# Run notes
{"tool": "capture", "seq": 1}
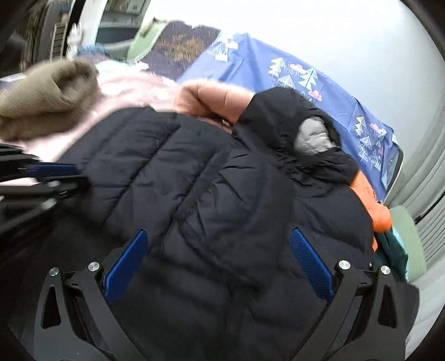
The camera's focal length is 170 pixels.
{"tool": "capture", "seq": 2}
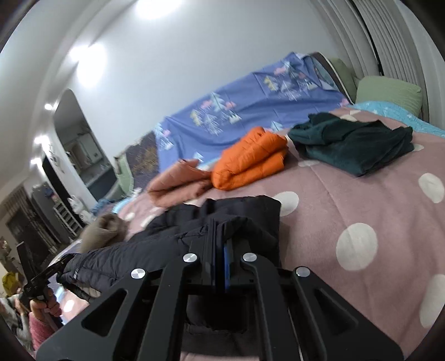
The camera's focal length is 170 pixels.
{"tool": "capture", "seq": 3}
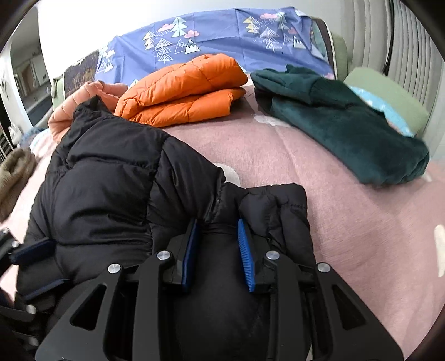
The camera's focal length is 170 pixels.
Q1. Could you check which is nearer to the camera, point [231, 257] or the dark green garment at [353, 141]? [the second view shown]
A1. point [231, 257]

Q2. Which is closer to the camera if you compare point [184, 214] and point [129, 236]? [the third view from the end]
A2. point [129, 236]

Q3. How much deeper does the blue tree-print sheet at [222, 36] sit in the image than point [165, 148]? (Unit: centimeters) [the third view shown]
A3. 54.3

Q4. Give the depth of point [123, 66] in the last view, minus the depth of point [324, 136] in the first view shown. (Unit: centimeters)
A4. 50.9

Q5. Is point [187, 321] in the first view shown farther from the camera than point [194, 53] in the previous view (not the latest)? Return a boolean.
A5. false

